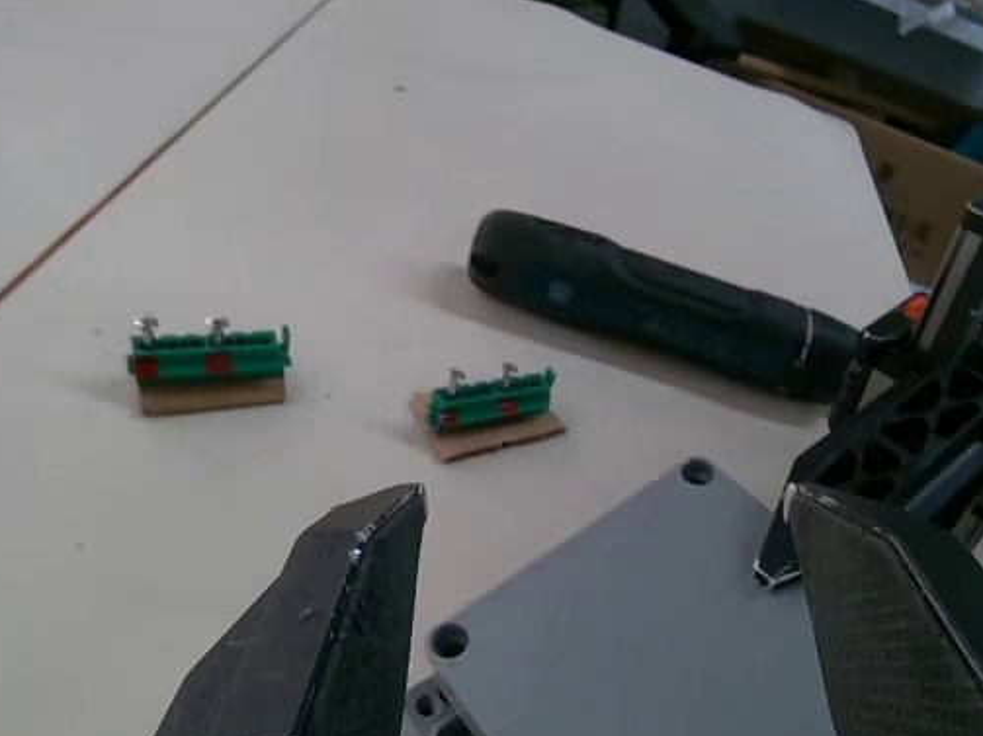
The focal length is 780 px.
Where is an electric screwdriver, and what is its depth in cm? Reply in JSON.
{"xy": [661, 305], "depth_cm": 31.3}
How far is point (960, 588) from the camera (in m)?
0.069
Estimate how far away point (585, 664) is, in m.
0.151
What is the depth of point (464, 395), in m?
0.262
